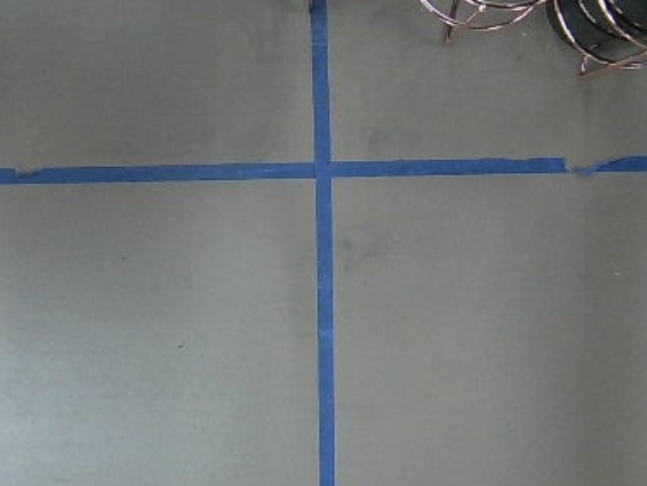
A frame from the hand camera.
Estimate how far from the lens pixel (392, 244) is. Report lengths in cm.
~49.9 cm
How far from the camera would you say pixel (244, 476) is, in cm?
~51.0 cm
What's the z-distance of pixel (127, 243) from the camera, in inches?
~19.5 in
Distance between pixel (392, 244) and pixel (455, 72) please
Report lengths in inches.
~4.5 in
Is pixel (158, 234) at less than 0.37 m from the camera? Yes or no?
no
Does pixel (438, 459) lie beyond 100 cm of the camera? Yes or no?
no
